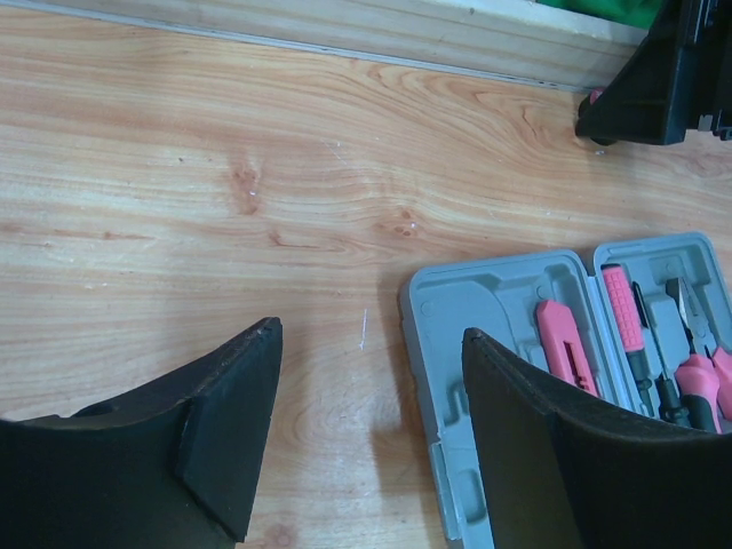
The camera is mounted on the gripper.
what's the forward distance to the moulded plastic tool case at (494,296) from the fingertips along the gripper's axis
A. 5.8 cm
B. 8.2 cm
B.

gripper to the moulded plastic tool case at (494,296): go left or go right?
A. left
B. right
B.

